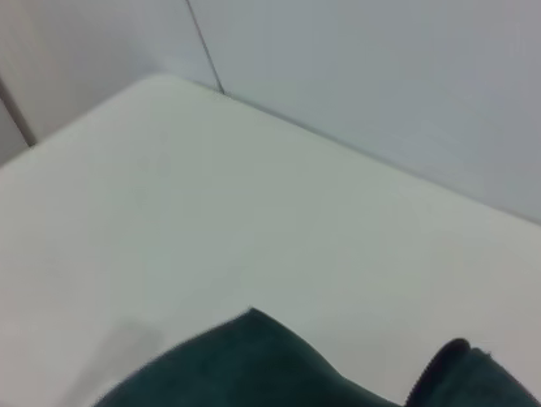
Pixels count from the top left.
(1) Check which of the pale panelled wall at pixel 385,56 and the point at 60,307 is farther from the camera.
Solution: point at 60,307
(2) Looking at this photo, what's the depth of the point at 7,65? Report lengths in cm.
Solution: 123.4
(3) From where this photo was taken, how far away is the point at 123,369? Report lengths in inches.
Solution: 21.0
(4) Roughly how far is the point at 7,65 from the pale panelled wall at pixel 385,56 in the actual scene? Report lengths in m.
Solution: 0.888
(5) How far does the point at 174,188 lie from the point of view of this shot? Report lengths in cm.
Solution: 68.5
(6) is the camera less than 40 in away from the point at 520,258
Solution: yes
